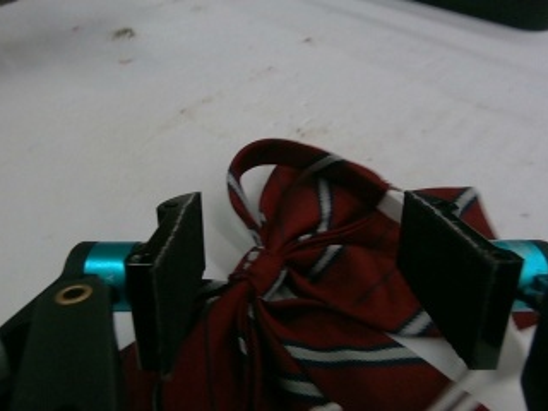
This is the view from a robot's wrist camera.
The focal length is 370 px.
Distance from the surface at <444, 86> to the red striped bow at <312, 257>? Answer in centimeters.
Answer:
16.3 cm
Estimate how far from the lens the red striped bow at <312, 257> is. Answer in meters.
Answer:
0.125 m
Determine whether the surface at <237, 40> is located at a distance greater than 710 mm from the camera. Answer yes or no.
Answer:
no
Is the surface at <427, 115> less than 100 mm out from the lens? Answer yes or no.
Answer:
no
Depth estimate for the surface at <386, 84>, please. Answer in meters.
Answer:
0.231 m
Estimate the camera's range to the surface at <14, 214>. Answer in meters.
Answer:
0.172 m
